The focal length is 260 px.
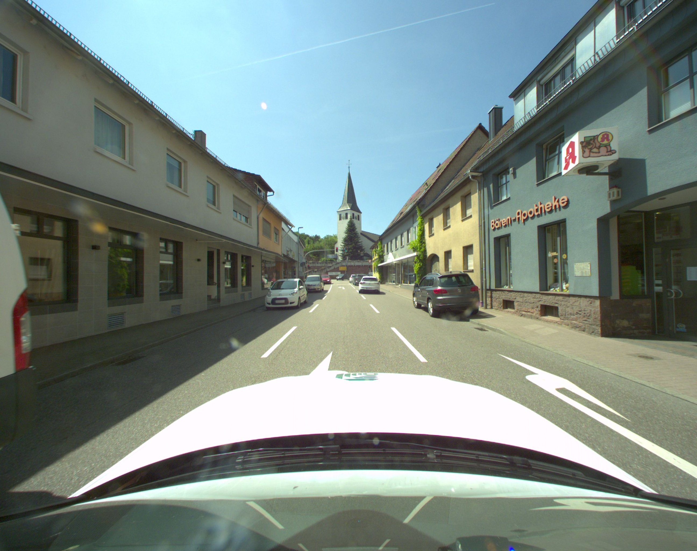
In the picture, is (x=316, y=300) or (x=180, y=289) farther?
(x=316, y=300)

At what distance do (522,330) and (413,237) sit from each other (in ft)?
55.8

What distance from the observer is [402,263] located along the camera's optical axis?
27752 millimetres

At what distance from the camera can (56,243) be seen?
2.18 meters

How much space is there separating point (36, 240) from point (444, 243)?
53.3ft

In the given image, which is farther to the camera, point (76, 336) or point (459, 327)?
point (459, 327)

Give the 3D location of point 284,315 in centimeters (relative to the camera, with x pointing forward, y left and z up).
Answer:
(1042, 275, -166)

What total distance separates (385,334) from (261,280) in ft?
45.6

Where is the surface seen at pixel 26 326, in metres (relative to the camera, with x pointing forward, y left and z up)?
(1.92, 2.41, -0.38)

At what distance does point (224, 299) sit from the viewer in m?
13.3

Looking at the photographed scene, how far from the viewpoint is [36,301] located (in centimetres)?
200

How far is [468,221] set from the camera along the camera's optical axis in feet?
42.7

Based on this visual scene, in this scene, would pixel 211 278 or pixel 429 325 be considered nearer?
pixel 429 325

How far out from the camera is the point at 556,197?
7.64 metres

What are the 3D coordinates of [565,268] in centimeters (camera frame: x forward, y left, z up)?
(782, -635, 16)

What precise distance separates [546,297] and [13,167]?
35.2 ft

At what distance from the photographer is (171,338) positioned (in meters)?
6.75

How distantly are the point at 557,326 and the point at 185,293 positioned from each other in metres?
12.8

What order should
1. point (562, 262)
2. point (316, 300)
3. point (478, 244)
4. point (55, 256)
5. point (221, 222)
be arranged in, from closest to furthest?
point (55, 256) → point (562, 262) → point (478, 244) → point (221, 222) → point (316, 300)

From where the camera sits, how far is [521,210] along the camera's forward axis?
913 centimetres

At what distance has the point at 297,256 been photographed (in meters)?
37.5

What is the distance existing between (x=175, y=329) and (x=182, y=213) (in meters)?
4.94

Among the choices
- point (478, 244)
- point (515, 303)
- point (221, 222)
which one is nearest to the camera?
point (515, 303)
